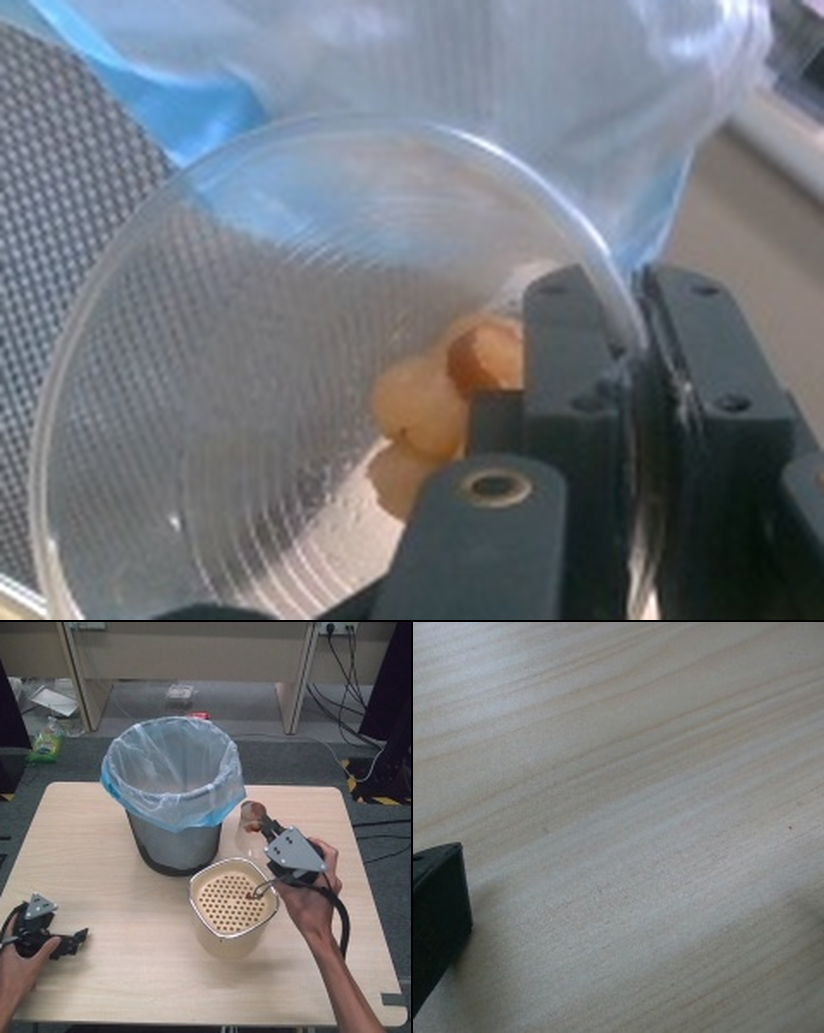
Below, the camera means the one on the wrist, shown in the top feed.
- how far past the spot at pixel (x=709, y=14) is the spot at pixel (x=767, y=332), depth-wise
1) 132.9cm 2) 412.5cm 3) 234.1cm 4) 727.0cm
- 1) 132.9cm
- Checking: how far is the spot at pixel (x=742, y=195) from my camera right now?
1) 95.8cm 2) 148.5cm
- 2) 148.5cm
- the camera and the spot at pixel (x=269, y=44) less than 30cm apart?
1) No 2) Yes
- 2) Yes
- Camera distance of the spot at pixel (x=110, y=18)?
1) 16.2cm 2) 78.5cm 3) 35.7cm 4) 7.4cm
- 1) 16.2cm
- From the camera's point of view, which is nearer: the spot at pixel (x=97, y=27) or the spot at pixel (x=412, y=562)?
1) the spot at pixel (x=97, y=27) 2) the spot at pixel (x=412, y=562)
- 2) the spot at pixel (x=412, y=562)
